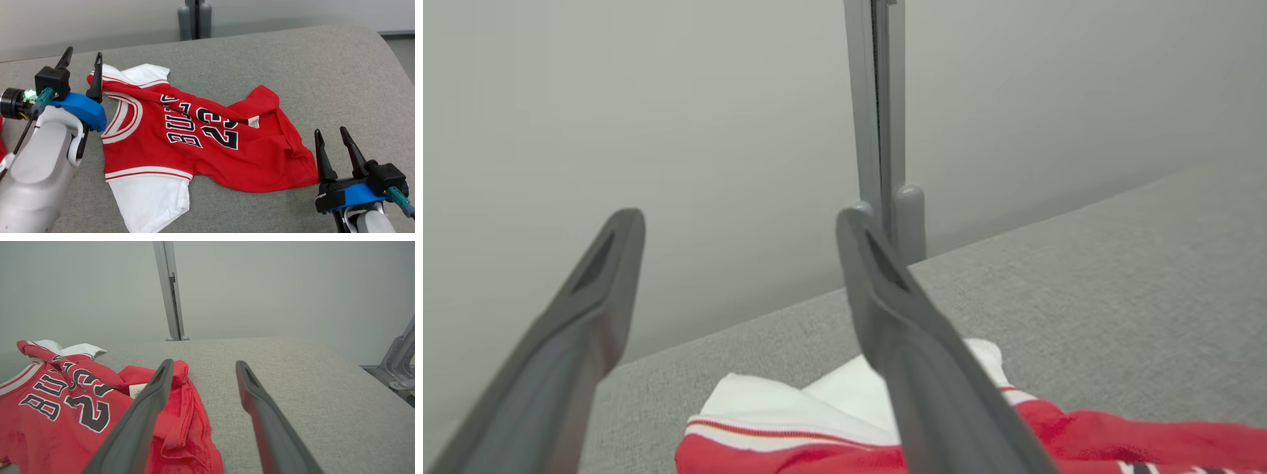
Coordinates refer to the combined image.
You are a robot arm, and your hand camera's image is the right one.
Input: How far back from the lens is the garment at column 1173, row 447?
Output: 219 mm
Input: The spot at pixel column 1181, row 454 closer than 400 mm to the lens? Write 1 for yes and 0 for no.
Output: 1
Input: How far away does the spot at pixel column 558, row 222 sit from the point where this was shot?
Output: 482 mm
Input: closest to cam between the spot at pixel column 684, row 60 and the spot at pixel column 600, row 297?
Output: the spot at pixel column 600, row 297
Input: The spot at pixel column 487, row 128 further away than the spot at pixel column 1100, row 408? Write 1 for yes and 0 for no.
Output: 1
